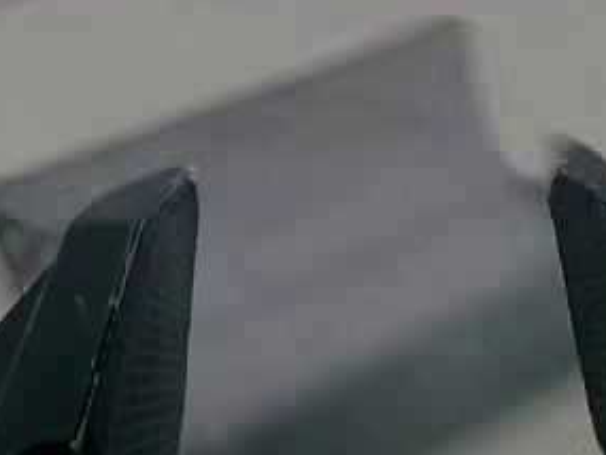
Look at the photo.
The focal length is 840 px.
1. Say the depth of the surface at <604, 292>. Round it.
Somewhere near 9 cm.
2. Estimate the distance from the camera to the surface at <126, 322>. Round it.
7 cm.
3. Say which is more distant from the camera: the surface at <11, 251> or the surface at <130, 213>.
The surface at <11, 251> is deeper.
4. From the camera, how far is the surface at <188, 254>? Round it.
The surface at <188, 254> sits about 10 cm away.
5. What's the z-distance of the surface at <354, 375> from the camera? Round it.
That's 21 cm.
6. Camera-to-surface at <381, 377> range? Round it.
I'd say 21 cm.
7. Estimate the real-world distance between the surface at <126, 322> and the surface at <188, 254>. Round it.
Looks like 3 cm.
